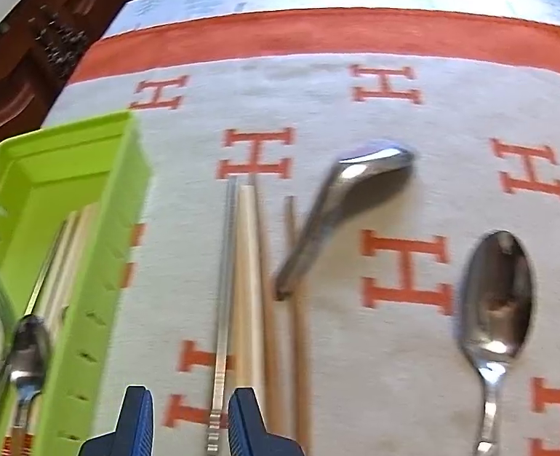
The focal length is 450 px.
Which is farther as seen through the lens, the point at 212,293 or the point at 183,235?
the point at 183,235

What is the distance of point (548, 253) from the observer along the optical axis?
0.216 m

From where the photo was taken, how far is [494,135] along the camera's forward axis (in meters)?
0.266

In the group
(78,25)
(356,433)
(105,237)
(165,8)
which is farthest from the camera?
(78,25)

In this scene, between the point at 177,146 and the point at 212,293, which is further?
the point at 177,146

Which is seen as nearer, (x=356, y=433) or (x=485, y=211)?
(x=356, y=433)

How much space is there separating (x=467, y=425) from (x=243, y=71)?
28.8cm

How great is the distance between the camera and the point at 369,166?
0.769 feet

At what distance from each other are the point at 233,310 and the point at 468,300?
11.7 cm

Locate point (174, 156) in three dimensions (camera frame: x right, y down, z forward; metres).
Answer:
(-0.070, -0.049, 0.296)

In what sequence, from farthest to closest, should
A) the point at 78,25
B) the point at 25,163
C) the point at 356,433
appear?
the point at 78,25 → the point at 25,163 → the point at 356,433

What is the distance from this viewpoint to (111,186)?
0.226 metres

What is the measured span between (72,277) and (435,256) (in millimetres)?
206

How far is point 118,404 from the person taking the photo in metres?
0.203

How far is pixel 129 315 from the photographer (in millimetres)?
231

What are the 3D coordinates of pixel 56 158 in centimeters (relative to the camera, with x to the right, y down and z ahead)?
(-15.7, -5.4, 28.9)

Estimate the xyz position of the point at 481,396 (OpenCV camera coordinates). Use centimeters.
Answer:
(9.7, 7.2, 18.1)

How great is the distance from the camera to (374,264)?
0.228 m

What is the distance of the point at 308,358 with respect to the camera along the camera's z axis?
20.4 centimetres

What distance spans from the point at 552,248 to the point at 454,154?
82mm

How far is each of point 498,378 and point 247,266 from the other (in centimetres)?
14.0

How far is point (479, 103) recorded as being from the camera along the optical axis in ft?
0.932

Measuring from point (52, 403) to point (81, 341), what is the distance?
37 mm
